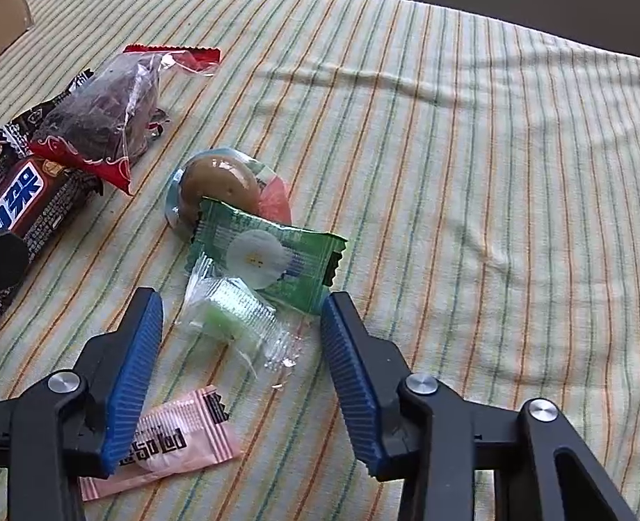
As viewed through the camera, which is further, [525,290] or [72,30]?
[72,30]

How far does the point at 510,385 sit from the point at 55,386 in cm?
12.3

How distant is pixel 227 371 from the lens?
0.12 m

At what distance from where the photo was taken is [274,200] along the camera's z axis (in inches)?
5.40

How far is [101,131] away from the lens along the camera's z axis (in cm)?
13.1

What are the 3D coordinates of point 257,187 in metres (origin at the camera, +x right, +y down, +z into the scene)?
(-0.020, -0.024, 0.138)

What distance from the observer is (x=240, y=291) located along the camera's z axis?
0.13 metres

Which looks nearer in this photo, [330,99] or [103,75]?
[103,75]

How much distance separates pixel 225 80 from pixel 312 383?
139 mm

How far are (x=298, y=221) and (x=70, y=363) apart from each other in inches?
3.53

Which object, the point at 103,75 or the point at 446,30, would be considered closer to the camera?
the point at 103,75

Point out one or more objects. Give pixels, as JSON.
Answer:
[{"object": "clear green candy", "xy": [231, 308]}]

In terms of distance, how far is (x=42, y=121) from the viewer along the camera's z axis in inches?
5.41

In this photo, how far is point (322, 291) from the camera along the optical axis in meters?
0.13

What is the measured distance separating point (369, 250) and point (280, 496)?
82mm

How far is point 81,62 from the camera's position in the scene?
18.8 centimetres

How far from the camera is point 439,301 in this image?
13.6 cm

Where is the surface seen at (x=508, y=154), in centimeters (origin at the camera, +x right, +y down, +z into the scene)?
(8.3, -4.1, 16.7)
